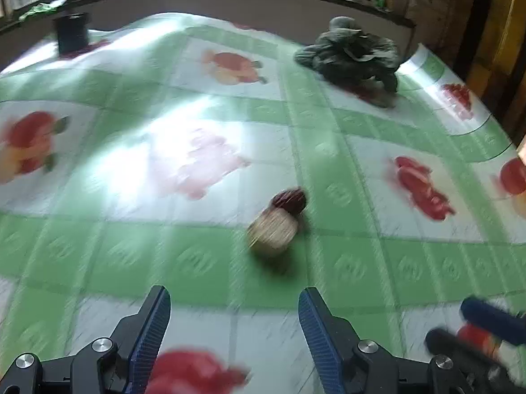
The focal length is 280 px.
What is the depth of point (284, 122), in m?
0.274
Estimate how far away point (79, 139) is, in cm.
23.1
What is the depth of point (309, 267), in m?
0.172
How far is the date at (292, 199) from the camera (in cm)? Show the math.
True size ~ 2.1 cm
Opposite edges: (278, 193), (306, 205)
Size in the image = sqrt((306 - 278)**2 + (205 - 193)**2) = 30 px
Distance = focal length * true size / size in the image = 280 * 2.1 / 30 = 19.6 cm
